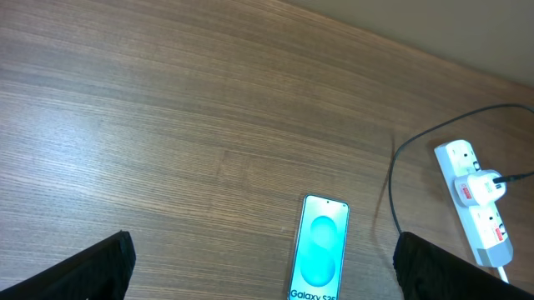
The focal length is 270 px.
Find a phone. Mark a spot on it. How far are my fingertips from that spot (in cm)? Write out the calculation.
Where the fingertips would meet: at (264, 246), depth: about 9.5 cm
Phone: at (319, 247), depth: about 37.9 cm
Forward = object depth - fingertip depth = 37.9 - 9.5 = 28.4 cm
Right of the fingertips: about 7.4 cm
Down from the fingertips: about 10.1 cm
Total distance = sqrt(forward^2 + right^2 + down^2) = sqrt(28.4^2 + 7.4^2 + 10.1^2) = 31.0 cm
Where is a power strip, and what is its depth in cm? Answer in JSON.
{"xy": [482, 224], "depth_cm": 43.3}
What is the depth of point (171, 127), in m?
0.377
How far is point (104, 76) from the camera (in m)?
0.372
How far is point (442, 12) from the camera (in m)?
0.450
